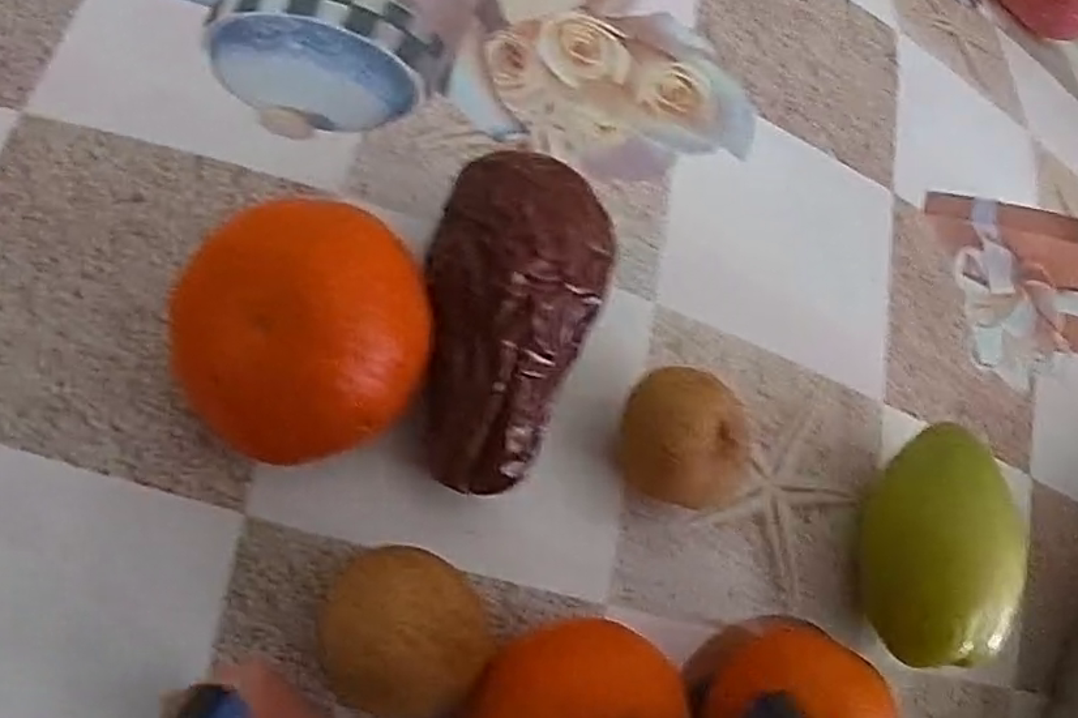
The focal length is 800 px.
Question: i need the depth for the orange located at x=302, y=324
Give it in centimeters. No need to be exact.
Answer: 10 cm

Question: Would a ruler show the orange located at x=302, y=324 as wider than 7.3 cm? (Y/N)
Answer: N

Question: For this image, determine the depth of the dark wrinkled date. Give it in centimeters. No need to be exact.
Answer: 12 cm

